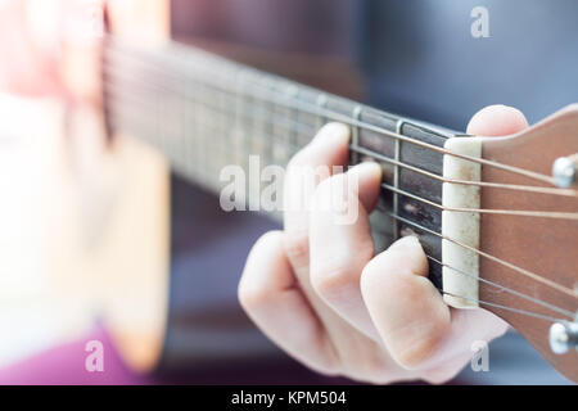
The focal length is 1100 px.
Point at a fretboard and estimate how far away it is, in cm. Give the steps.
Position in the image: (269, 129)
Endpoints: (104, 72), (441, 190)
Apparent size = √((441 − 104)² + (190 − 72)²) = 357 px
Actual size ≈ 14.0 cm
Depth = focal length × actual size ÷ apparent size = 1100 × 14.0 ÷ 357 = 43.1 cm
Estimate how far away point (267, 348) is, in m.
0.538
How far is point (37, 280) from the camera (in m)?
0.545
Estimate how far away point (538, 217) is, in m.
0.277
